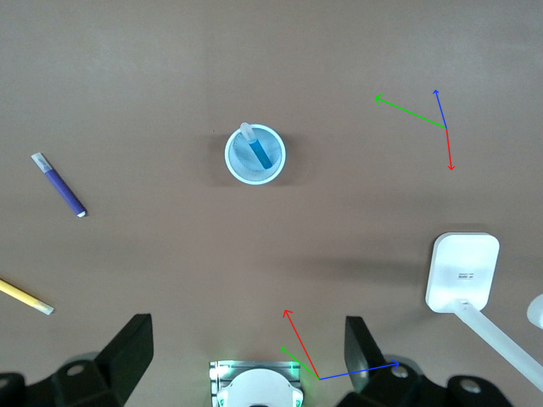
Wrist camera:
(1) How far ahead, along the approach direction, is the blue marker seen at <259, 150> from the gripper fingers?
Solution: Around 37.5 centimetres.
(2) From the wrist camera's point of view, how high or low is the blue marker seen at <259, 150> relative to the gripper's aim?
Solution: Up: 10.4 centimetres.
